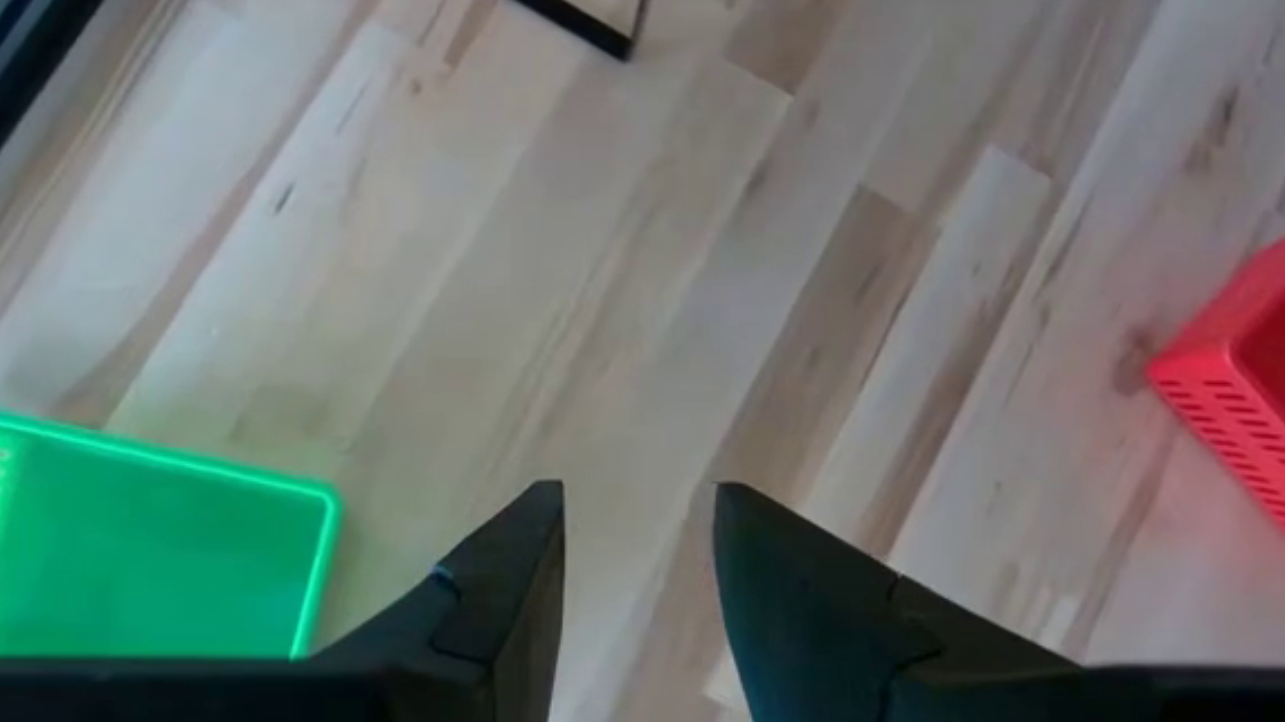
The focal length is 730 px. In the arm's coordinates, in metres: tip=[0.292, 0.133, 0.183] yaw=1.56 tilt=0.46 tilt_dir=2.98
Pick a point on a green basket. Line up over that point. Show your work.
Green basket: at (68, 543)
Going straight down, the gripper lands at: (577, 489)
Error right in the picture ≈ -0.203 m
Error up in the picture ≈ -0.021 m
Picture right, in the arm's axes = (cos(yaw), sin(yaw)) = (cos(1.56), sin(1.56)) = (0.011, 1.000)
Picture up, in the arm's axes = (-sin(yaw), cos(yaw)) = (-1.000, 0.011)
Move = error right × picture right + error up × picture up = -0.203 × (0.011, 1.000) + (-0.021) × (-1.000, 0.011) = (0.019, -0.203) m
Goal = tip + move = (0.292, 0.133) + (0.019, -0.203) = (0.311, -0.070) m
Length of the move = √(0.019² + (-0.203)²) = 0.204 m
Lined up before moving (within 0.02 m)? 0.204 ≥ 0.02, so no
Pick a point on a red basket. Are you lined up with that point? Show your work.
Red basket: at (1223, 374)
Going straight down, the gripper lands at: (577, 489)
Error right in the picture ≈ 0.252 m
Error up in the picture ≈ 0.044 m
Picture right, in the arm's axes = (cos(yaw), sin(yaw)) = (cos(1.56), sin(1.56)) = (0.011, 1.000)
Picture up, in the arm's axes = (-sin(yaw), cos(yaw)) = (-1.000, 0.011)
Move = error right × picture right + error up × picture up = 0.252 × (0.011, 1.000) + 0.044 × (-1.000, 0.011) = (-0.041, 0.252) m
Goal = tip + move = (0.292, 0.133) + (-0.041, 0.252) = (0.251, 0.385) m
Length of the move = √((-0.041)² + 0.252²) = 0.255 m
Lined up (within 0.02 m)? 0.255 ≥ 0.02, so no
